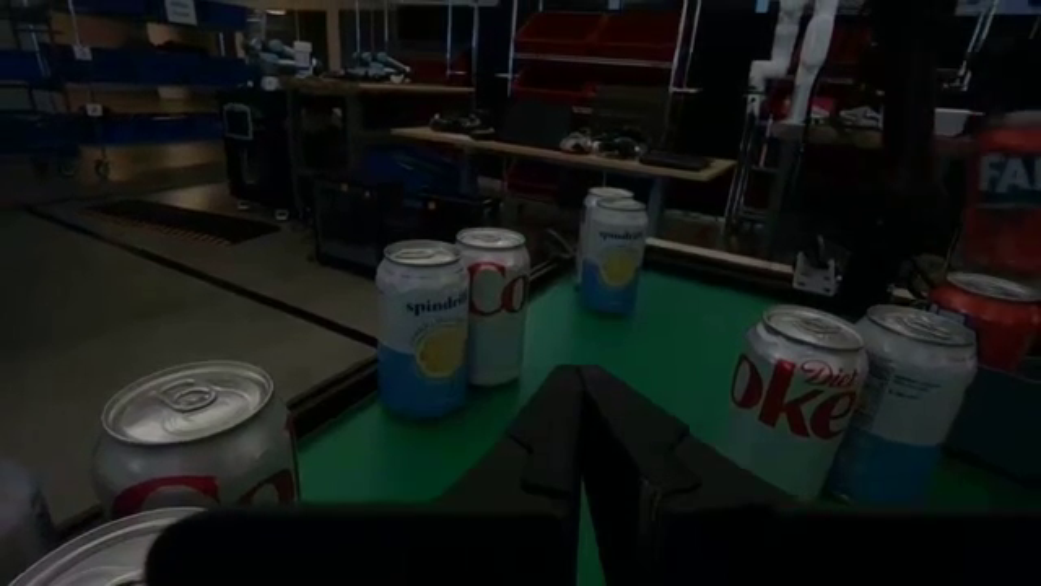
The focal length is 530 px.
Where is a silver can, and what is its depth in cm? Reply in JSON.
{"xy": [496, 261], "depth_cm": 39.3}
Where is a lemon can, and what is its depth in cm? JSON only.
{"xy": [420, 274], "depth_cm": 34.7}
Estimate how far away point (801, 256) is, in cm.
80.4
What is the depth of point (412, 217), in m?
2.82
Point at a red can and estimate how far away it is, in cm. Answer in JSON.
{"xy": [988, 301], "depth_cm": 37.0}
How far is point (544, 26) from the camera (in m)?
3.57
